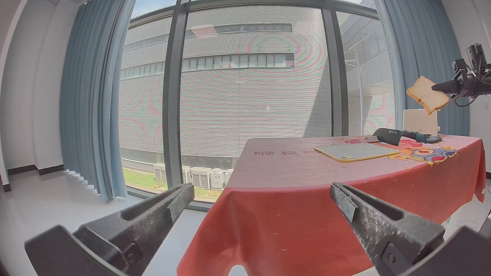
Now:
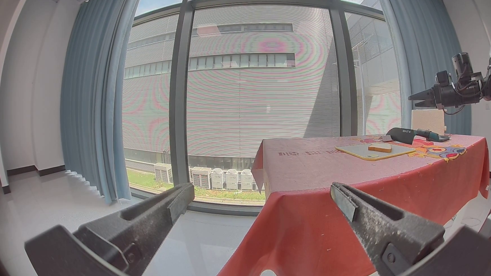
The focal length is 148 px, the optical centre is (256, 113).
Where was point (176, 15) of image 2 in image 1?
[172, 17]
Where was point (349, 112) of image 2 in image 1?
[340, 112]
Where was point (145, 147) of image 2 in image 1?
[141, 146]
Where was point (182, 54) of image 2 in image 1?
[175, 55]
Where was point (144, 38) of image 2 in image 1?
[140, 41]
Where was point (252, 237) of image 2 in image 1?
[205, 227]
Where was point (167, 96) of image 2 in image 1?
[162, 97]
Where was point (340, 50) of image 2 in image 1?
[332, 50]
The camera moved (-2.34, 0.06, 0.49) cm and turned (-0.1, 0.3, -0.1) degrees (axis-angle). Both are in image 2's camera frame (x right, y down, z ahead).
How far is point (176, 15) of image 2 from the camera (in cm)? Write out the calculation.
Same point in image 1: (172, 17)
Lens distortion: too large to triangulate
Depth ≈ 36.0 cm
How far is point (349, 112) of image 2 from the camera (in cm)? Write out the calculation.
Same point in image 1: (340, 112)
Lens distortion: too large to triangulate
Depth ≈ 31.1 cm
